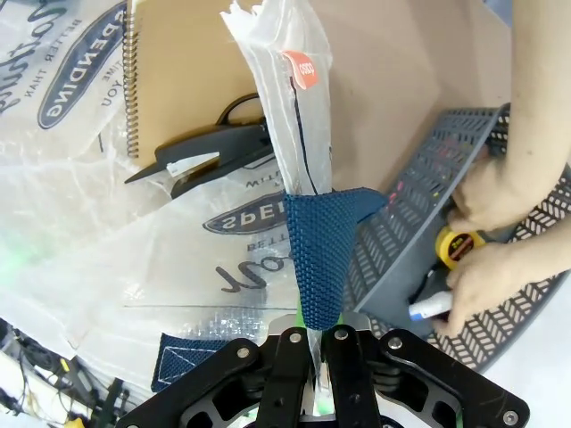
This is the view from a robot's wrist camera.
Between the spot at (190, 76) and the spot at (440, 180), the lens is nearest to the spot at (440, 180).
Measured from the camera, the spot at (397, 289) is 41.6 cm away.
The direct distance between the spot at (197, 111) and the spot at (190, 76) works out to 4.1 cm.
The Euclidean distance from the spot at (397, 289) to the spot at (440, 180) measures 19.7 cm.
The spot at (415, 359) and the spot at (496, 193) sit about 25.2 cm from each other.
In this image, the depth of the spot at (159, 49) is roughly 31.0 cm.
From the lens, the spot at (197, 111) is about 33.7 cm away.
Between the spot at (496, 193) and the spot at (415, 359), the greater distance from the camera belongs to the spot at (496, 193).
